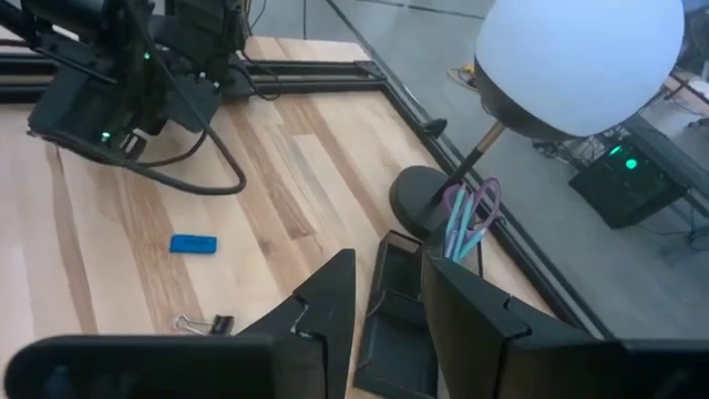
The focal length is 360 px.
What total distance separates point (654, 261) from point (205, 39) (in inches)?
126.10

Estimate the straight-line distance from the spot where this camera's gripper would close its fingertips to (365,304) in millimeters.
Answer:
372

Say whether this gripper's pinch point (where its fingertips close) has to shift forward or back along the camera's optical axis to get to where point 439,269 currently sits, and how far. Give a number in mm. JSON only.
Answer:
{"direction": "back", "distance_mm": 19}

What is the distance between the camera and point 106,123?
324 millimetres

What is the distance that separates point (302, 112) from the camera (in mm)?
649

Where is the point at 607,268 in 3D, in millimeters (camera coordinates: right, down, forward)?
(1617, 421, 2283)

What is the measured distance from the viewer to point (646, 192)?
2.433 meters

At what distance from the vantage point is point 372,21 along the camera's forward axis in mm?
3376

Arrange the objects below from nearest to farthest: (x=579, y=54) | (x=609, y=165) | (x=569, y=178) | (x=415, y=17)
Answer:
(x=579, y=54)
(x=609, y=165)
(x=569, y=178)
(x=415, y=17)

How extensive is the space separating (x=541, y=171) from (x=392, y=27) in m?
1.936

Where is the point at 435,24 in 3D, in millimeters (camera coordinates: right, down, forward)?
(874, -1946, 3900)

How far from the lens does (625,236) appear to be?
2610mm

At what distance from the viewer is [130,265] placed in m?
0.382

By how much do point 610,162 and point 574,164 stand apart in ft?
1.083

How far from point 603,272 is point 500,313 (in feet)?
8.817

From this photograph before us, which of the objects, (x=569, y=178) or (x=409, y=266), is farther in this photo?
(x=569, y=178)

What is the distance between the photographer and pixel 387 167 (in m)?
0.645

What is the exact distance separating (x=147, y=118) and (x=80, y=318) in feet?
0.698

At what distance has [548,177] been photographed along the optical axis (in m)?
2.713

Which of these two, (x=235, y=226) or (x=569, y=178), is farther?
(x=569, y=178)

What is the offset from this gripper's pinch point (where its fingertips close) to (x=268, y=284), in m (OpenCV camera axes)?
(-0.115, 0.078, 0.320)

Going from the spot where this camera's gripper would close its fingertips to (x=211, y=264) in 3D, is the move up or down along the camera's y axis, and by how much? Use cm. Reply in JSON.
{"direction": "down", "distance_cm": 5.3}

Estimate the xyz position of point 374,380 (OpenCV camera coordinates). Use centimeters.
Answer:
(2.1, 19.7, 39.7)

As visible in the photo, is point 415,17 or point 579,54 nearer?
point 579,54

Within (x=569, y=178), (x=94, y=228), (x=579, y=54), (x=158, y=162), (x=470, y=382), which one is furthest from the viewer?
(x=569, y=178)

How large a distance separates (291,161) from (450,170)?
309mm

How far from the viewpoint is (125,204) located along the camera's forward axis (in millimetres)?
420
